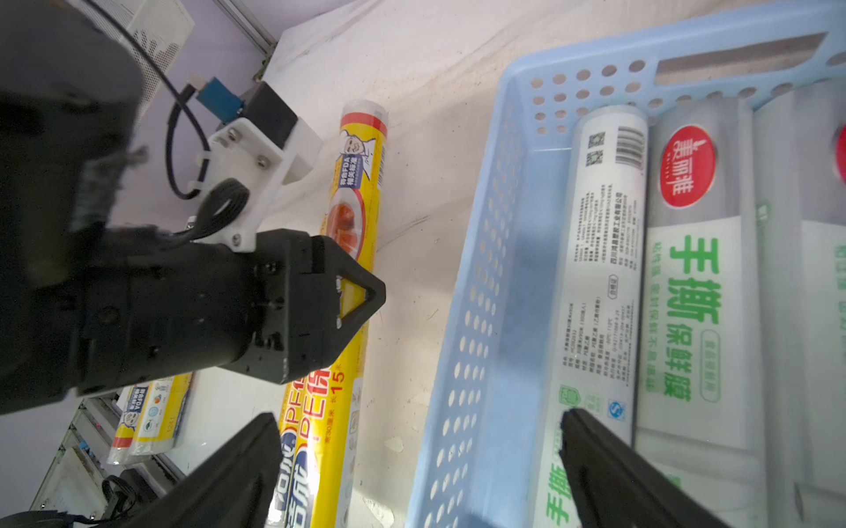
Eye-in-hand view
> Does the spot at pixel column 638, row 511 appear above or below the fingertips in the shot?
below
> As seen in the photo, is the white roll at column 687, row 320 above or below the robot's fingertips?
above
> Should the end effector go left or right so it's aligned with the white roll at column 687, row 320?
right
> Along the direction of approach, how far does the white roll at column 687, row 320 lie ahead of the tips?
6.3 cm
